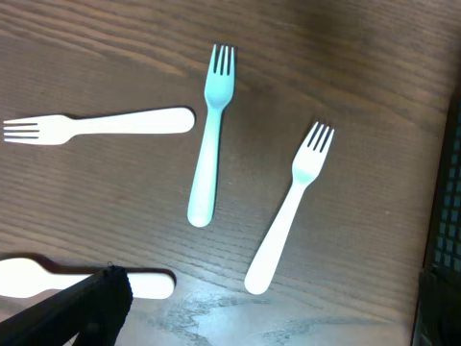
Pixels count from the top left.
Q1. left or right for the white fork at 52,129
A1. left

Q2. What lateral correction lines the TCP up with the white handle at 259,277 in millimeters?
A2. 10 millimeters left

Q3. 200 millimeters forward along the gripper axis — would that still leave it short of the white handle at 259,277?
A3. no

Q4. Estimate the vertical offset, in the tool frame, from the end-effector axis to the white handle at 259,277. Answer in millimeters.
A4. 134 millimeters down

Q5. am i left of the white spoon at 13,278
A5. no

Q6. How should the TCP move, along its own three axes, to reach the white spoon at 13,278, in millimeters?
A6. 222 millimeters left, then 126 millimeters down, then 128 millimeters forward

